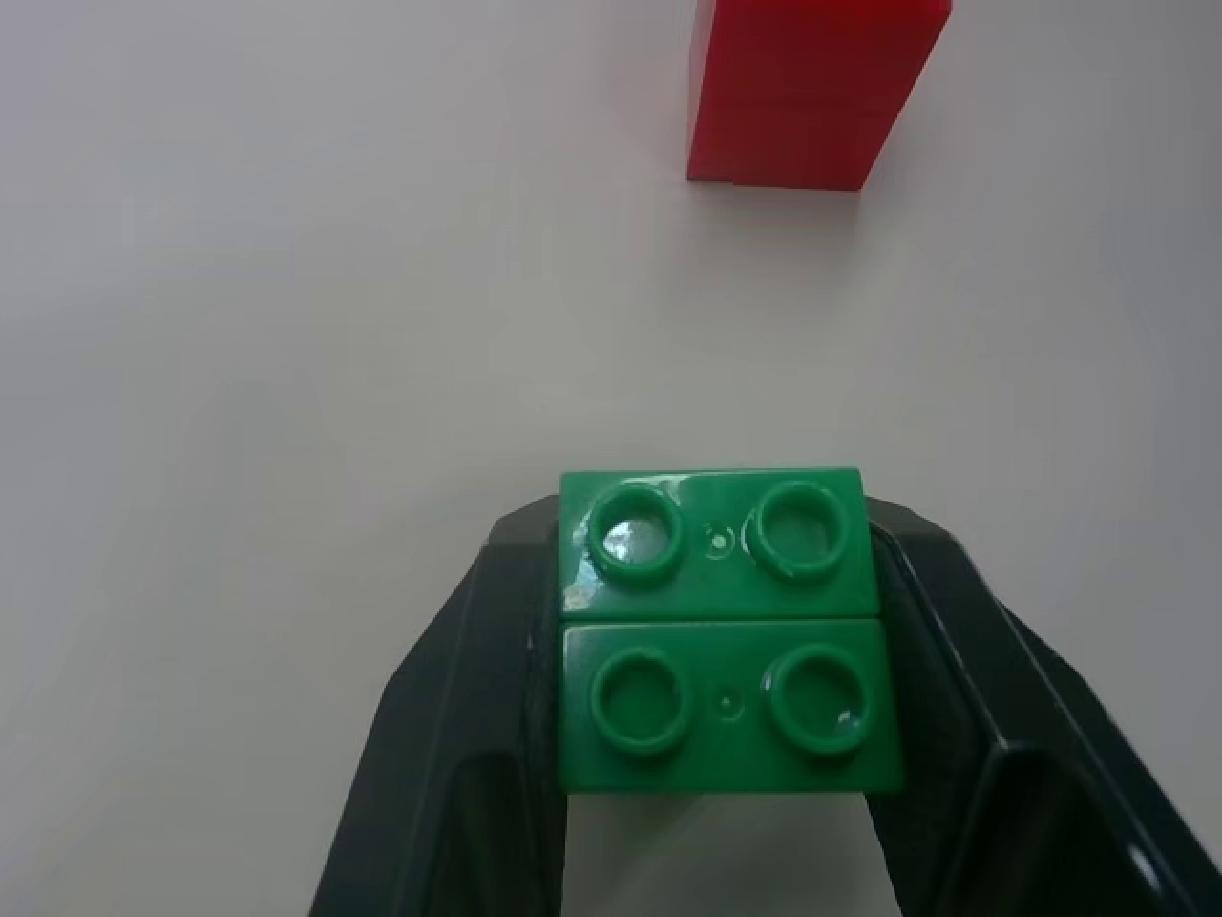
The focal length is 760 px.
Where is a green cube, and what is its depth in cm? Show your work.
Position in the image: (718, 705)
Opposite edges: (729, 623), (731, 789)
Size in pixels = √((731 − 729)² + (789 − 623)²) = 166 px
Physical size ≈ 1.5 cm
Distance from the camera = focal length × physical size ÷ size in pixels = 760 × 1.5 ÷ 166 = 6.9 cm
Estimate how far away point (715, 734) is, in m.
0.07
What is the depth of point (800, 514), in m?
0.08
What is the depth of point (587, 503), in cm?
8.2
